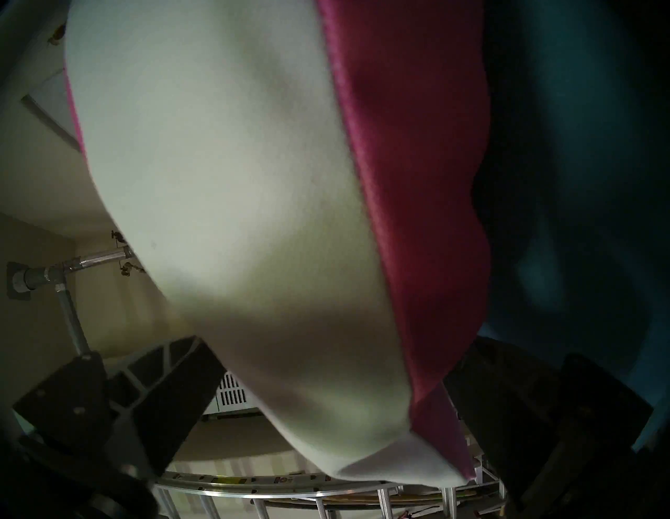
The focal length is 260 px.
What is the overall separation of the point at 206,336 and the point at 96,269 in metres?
2.973

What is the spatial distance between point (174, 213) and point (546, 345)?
0.406 feet

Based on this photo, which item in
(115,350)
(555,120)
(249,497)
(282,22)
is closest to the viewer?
(282,22)

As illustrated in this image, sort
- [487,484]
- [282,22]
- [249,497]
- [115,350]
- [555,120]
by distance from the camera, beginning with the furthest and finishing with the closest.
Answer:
1. [115,350]
2. [487,484]
3. [249,497]
4. [555,120]
5. [282,22]

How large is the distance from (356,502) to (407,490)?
0.318 m

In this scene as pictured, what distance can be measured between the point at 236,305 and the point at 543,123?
99 mm

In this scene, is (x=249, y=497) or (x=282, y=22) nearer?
(x=282, y=22)

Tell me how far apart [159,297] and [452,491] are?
2535 millimetres

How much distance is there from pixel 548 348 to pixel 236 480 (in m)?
1.624

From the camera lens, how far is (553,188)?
0.068 meters

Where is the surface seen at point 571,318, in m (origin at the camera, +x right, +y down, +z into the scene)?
(0.078, 0.020, 0.071)

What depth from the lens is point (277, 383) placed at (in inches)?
2.41

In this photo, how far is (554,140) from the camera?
0.210 ft

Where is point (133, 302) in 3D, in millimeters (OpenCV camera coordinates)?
(-1794, 400, 2079)

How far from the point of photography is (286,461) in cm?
131.2

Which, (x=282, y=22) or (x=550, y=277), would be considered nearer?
(x=282, y=22)

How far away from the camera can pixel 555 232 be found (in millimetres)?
71

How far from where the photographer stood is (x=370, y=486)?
0.971 meters

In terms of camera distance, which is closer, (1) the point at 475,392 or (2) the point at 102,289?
(1) the point at 475,392

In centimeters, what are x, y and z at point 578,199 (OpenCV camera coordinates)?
(7.2, -1.7, 6.3)

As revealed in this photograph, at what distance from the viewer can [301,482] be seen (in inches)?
42.01

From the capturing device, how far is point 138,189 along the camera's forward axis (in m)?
0.043

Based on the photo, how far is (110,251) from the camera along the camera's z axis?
1778mm
